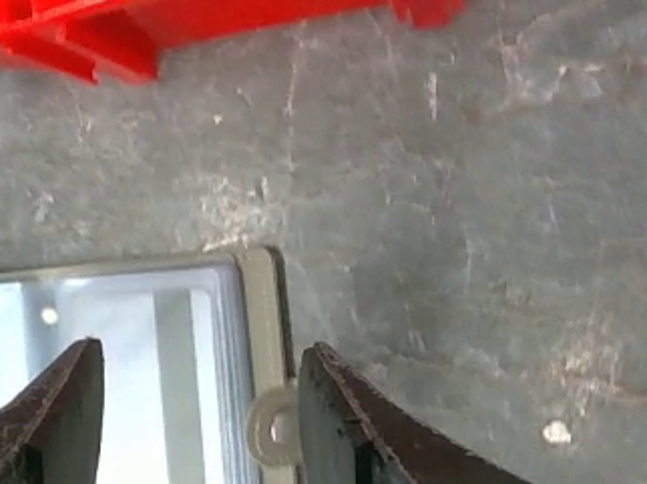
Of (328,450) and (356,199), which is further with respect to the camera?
(356,199)

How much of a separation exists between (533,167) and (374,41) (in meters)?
0.059

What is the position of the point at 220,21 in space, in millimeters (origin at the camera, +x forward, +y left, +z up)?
(225, 30, 63)

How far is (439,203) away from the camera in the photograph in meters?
0.237

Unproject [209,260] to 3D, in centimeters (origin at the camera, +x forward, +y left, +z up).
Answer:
(24.9, 3.6, -0.6)

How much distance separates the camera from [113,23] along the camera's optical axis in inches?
7.90

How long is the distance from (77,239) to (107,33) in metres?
0.082

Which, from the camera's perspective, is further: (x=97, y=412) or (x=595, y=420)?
(x=595, y=420)

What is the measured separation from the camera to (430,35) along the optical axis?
0.778 feet

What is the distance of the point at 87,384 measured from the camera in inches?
4.79

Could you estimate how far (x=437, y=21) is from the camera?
22.7 cm

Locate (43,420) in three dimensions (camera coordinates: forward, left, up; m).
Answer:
(0.099, 0.037, -0.024)

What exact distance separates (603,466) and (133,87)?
181mm

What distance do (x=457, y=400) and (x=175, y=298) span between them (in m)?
0.091

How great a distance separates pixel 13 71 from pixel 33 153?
3.0cm

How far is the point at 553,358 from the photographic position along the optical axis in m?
0.232

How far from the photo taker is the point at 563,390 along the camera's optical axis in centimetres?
23.2

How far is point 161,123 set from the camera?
25.1 cm

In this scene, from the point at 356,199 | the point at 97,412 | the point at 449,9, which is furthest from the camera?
the point at 356,199

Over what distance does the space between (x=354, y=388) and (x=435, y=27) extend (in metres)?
0.147

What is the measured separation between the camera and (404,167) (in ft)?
0.783

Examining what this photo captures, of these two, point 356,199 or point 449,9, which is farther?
point 356,199

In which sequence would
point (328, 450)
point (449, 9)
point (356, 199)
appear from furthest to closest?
point (356, 199) > point (449, 9) > point (328, 450)
